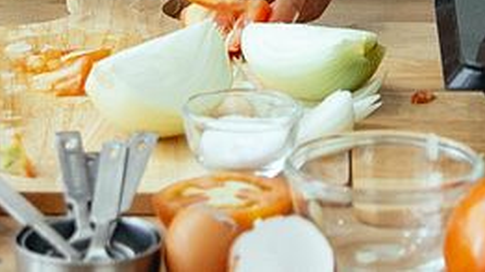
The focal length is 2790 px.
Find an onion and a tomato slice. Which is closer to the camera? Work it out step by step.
Onion: pixel (160, 78), depth: about 152.7 cm
Tomato slice: pixel (224, 197), depth: about 137.9 cm
Depths: 137.9 < 152.7
Answer: tomato slice
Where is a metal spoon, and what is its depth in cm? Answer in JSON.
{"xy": [106, 198], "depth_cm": 129.3}
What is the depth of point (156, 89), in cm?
152.1
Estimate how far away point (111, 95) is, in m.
1.521
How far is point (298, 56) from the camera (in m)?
1.573
